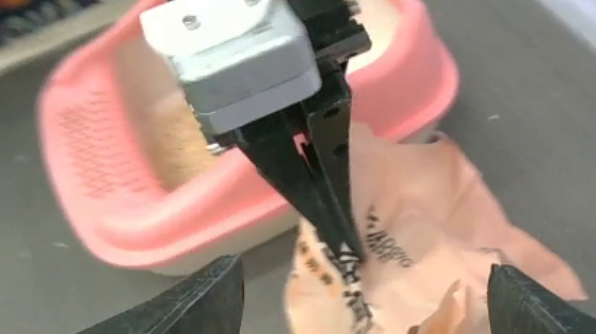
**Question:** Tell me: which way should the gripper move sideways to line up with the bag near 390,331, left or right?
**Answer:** Right.

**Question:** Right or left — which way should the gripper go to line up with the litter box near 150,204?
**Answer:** Left.

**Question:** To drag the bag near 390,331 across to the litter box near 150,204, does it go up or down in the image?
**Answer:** Up.

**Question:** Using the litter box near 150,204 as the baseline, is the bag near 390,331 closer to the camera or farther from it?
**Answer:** Closer.

